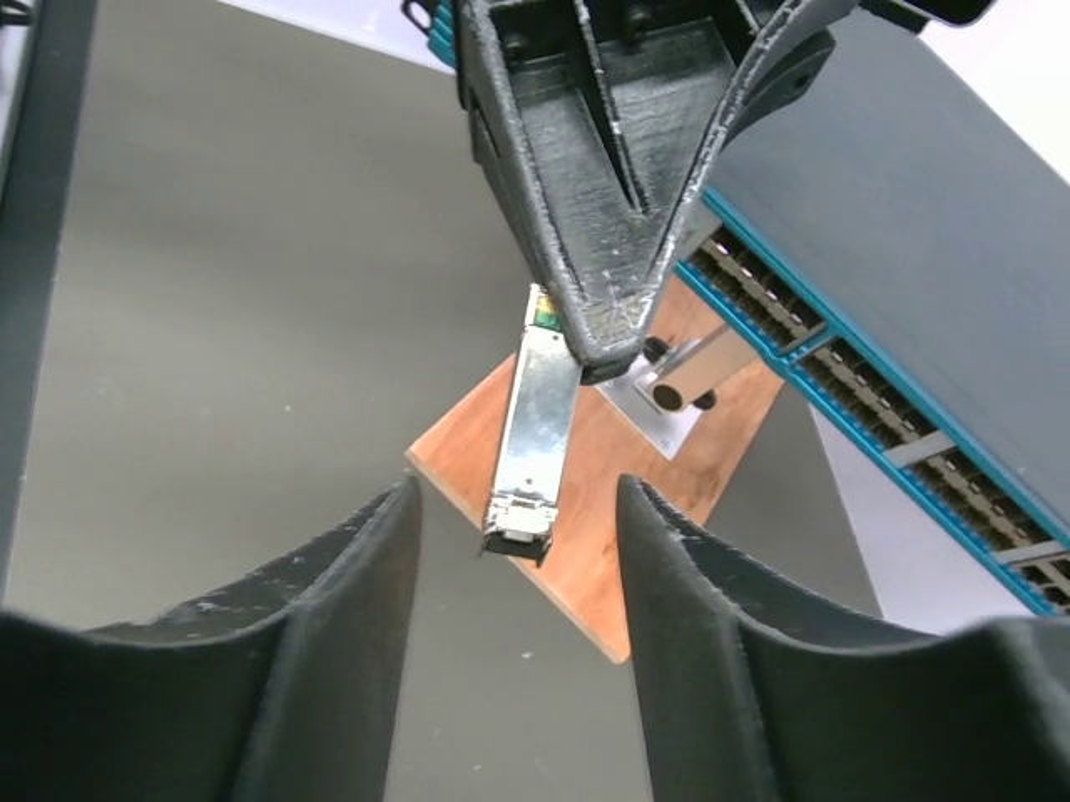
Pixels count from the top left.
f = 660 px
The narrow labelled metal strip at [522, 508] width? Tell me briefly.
1.4 cm, roughly.
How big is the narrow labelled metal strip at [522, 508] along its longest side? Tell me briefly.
5.2 cm.
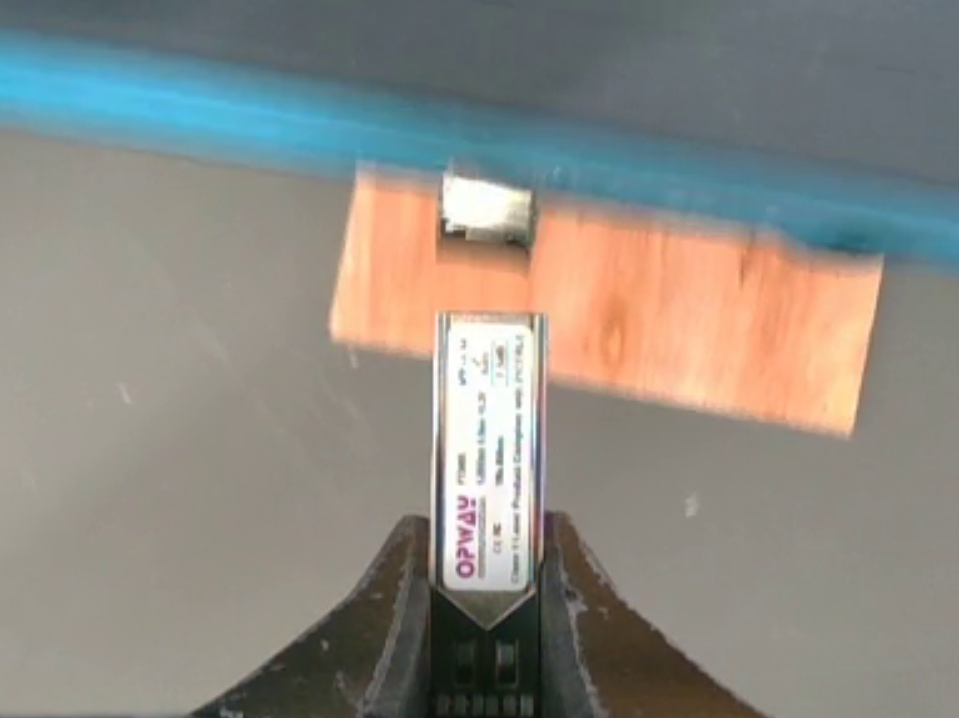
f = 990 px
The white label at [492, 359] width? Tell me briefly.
1.1 cm, roughly.
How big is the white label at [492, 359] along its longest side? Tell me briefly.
3.2 cm.
